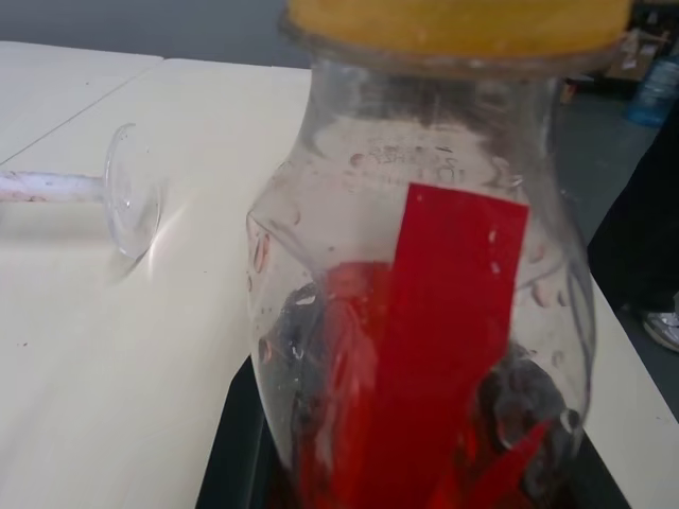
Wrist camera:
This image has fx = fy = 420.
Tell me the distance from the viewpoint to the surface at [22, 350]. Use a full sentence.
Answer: The surface at [22, 350] lies at roughly 6.9in from the camera.
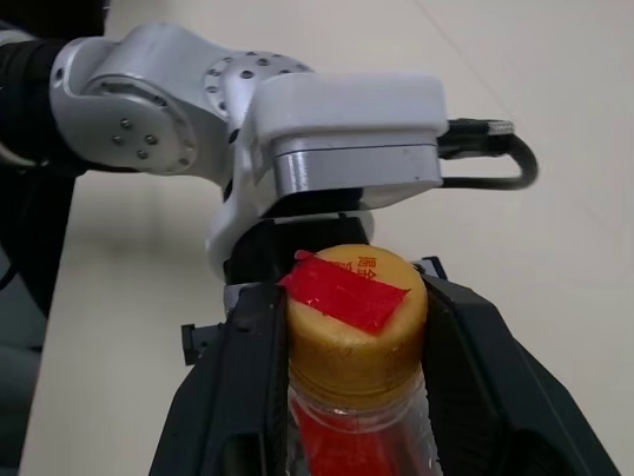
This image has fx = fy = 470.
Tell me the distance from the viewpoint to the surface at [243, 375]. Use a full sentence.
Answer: The surface at [243, 375] lies at roughly 2.6in from the camera.
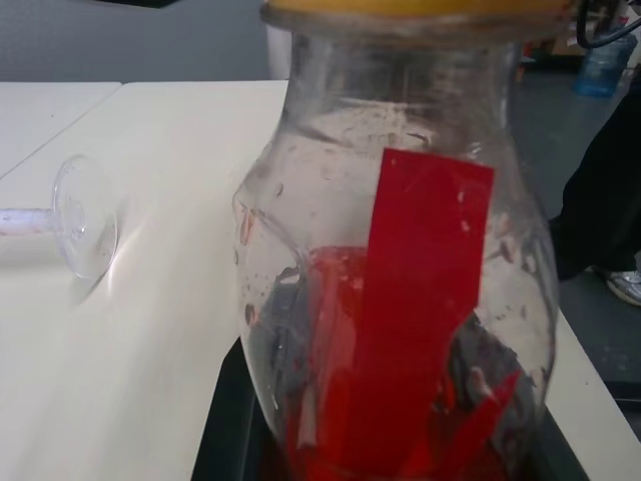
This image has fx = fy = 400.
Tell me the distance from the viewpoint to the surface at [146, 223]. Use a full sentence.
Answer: The surface at [146, 223] lies at roughly 10.5in from the camera.
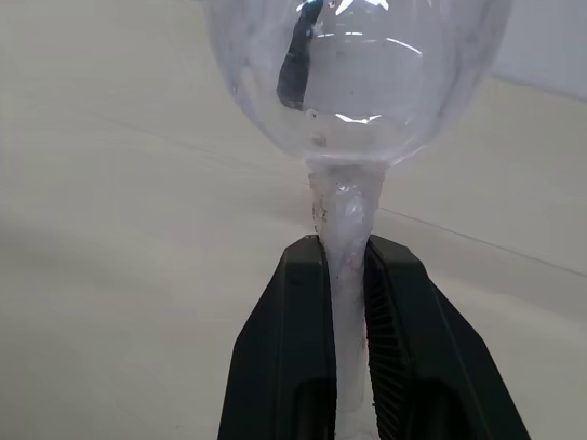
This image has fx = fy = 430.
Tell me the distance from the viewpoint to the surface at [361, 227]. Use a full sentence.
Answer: The surface at [361, 227] lies at roughly 3.5in from the camera.
